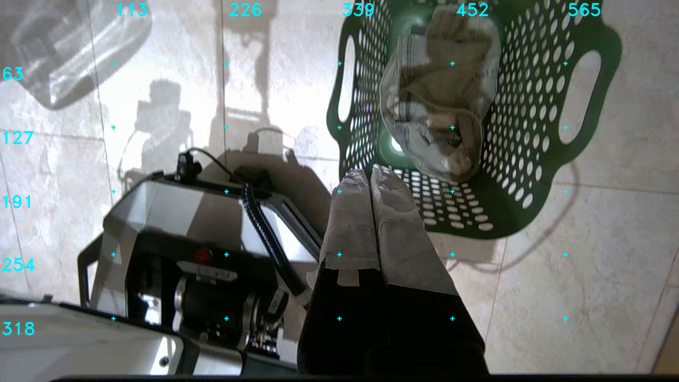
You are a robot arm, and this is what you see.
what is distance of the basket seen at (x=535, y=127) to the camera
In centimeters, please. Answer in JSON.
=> {"estimate_cm": 47.4}
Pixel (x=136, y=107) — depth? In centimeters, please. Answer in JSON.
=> {"estimate_cm": 81.2}
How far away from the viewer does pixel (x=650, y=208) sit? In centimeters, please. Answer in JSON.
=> {"estimate_cm": 69.1}
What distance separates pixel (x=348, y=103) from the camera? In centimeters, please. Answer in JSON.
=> {"estimate_cm": 44.8}
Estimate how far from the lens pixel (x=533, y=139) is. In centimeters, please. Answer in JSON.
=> {"estimate_cm": 47.8}
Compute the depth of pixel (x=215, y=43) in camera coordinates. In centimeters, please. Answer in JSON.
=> {"estimate_cm": 74.6}
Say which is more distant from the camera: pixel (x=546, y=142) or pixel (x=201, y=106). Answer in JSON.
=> {"estimate": "pixel (x=201, y=106)"}
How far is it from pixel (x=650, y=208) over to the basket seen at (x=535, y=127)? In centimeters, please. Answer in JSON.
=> {"estimate_cm": 44.3}
